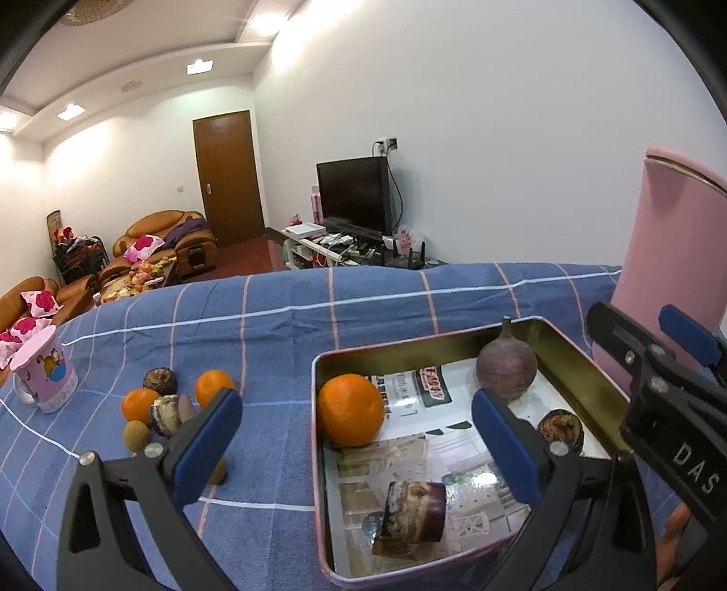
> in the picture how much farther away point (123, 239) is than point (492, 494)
It's 2.50 m deeper.
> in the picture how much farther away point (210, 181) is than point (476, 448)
It's 3.21 m deeper.
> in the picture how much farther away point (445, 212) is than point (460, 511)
It's 1.12 m deeper.
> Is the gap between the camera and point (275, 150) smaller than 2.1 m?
nope
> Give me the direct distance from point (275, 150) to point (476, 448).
3.67 m or so.
